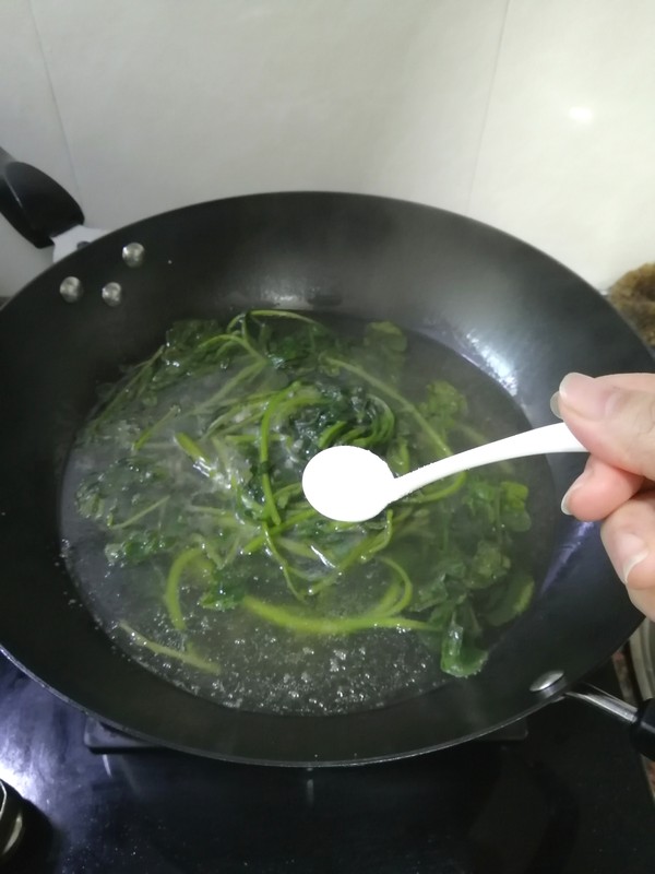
Seen from the camera, the white plastic spoon @ (379,487) lies at a depth of 0.311 metres.
